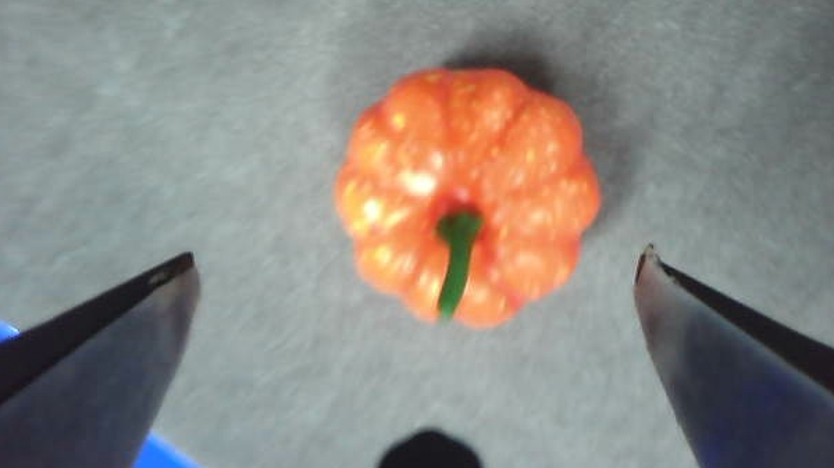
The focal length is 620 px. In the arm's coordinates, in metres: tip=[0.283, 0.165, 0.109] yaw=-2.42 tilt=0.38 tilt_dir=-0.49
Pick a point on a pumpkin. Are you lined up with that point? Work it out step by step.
Pumpkin: pixel (467, 197)
Going straight down, the gripper lands at: (441, 237)
Error right in the picture ≈ 0.008 m
Error up in the picture ≈ 0.012 m
Picture right, in the arm's axes = (cos(yaw), sin(yaw)) = (cos(-2.42), sin(-2.42)) = (-0.751, -0.661)
Picture up, in the arm's axes = (-sin(yaw), cos(yaw)) = (0.661, -0.751)
Move = error right × picture right + error up × picture up = 0.008 × (-0.751, -0.661) + 0.012 × (0.661, -0.751) = (0.002, -0.014) m
Goal = tip + move = (0.283, 0.165) + (0.002, -0.014) = (0.285, 0.151) m
Distance to move = √(0.002² + (-0.014)²) = 0.014 m
Lined up (within 0.02 m)? 0.014 < 0.02, so yes
